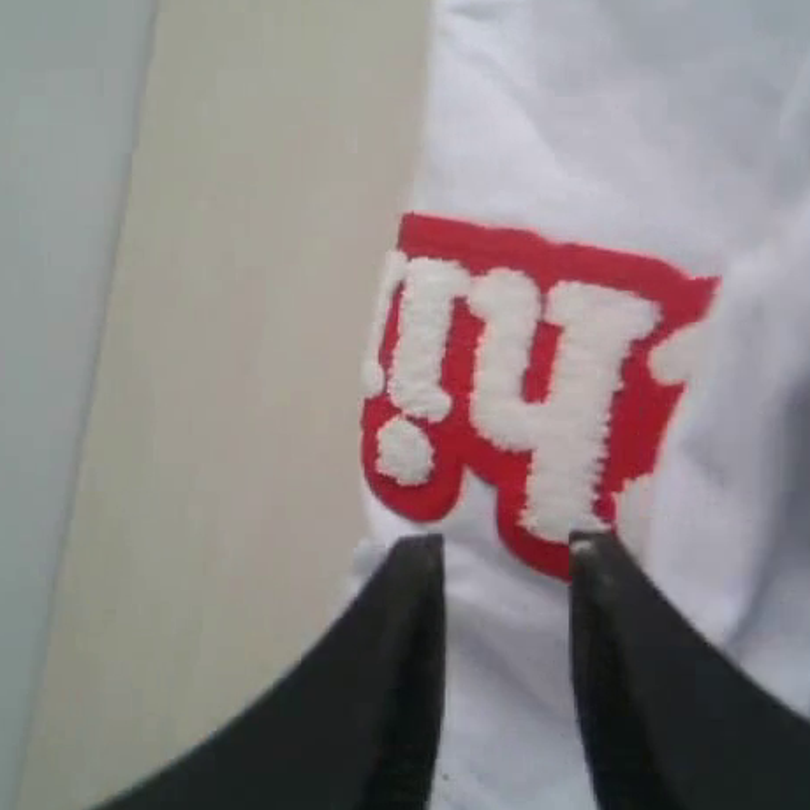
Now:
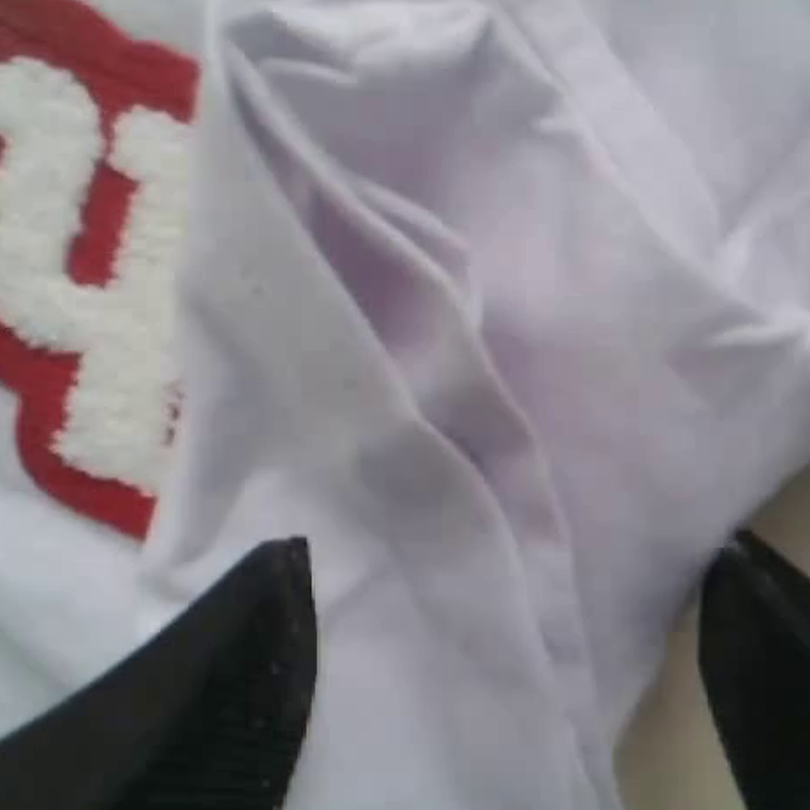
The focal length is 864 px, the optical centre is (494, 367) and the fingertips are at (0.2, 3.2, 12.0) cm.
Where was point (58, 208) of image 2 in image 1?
[515, 354]
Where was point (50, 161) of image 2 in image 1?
[511, 326]
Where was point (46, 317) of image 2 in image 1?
[510, 428]
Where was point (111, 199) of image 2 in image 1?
[546, 342]
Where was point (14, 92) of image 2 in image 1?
[491, 290]
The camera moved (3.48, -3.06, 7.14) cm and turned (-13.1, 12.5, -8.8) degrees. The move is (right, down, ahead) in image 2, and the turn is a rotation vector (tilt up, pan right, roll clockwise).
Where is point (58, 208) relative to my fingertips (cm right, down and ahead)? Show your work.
Match in image 1: (515, 354)
Lens distortion: small
With the camera's turn undone = (515, 354) rotated by (13.1, -12.5, 8.8) degrees = (340, 139)
Parallax in x = 340 - 58 = 282 px
Pixels from centre = 340 - 494 = -154 px
Depth = (focal length · move right - pixels from centre · move ahead) / parallax = (864 · 3.48 - (-154) · 7.14) / 282 = (3006.72 - (-1099.56)) / 282 = 4106.28 / 282 = 14.6 cm
Right of the camera = (x - centre x) · depth / focal length = (58 - 494) · 14.6 / 864 = -7.4 cm
Down from the camera = (y - centre y) · depth / focal length = (208 - 367) · 14.6 / 864 = -2.7 cm
Offset = (right, down, depth) - fingertips = (-7.4, -2.7, 14.6) - (0.2, 3.2, 12.0) = (-7.6, -5.9, 2.6) cm
Would closing now pinch that exact spot? no
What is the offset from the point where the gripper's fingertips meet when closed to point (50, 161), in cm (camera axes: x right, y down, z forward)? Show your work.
Match in image 1: (511, 326)
Lens distortion: small
With the camera's turn undone = (511, 326) rotated by (13.1, -12.5, 8.8) degrees = (340, 108)
Parallax in x = 340 - 50 = 290 px
Pixels from centre = 340 - 494 = -154 px
Depth = (focal length · move right - pixels from centre · move ahead) / parallax = (864 · 3.48 - (-154) · 7.14) / 290 = (3006.72 - (-1099.56)) / 290 = 4106.28 / 290 = 14.2 cm
Right of the camera = (x - centre x) · depth / focal length = (50 - 494) · 14.2 / 864 = -7.3 cm
Down from the camera = (y - centre y) · depth / focal length = (161 - 367) · 14.2 / 864 = -3.4 cm
Offset = (right, down, depth) - fingertips = (-7.3, -3.4, 14.2) - (0.2, 3.2, 12.0) = (-7.5, -6.6, 2.2) cm
Would closing now pinch that exact spot? no
